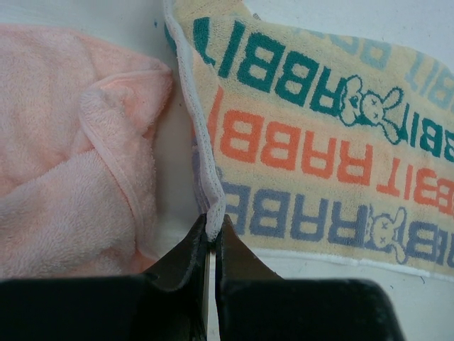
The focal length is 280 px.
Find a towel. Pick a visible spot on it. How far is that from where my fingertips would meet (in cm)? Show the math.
Where the fingertips would meet: at (216, 218), depth ≈ 14.8 cm
Towel: at (323, 141), depth ≈ 25.6 cm
Forward = object depth - fingertip depth = 25.6 - 14.8 = 10.8 cm
Right of the fingertips ≈ 9.4 cm
Down from the fingertips ≈ -5.3 cm
Straight-line distance = sqrt(forward^2 + right^2 + down^2) = sqrt(10.8^2 + 9.4^2 + (-5.3)^2) = 15.3 cm
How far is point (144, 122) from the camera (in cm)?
17.8
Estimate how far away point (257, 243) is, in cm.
22.8
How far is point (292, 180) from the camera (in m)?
0.241
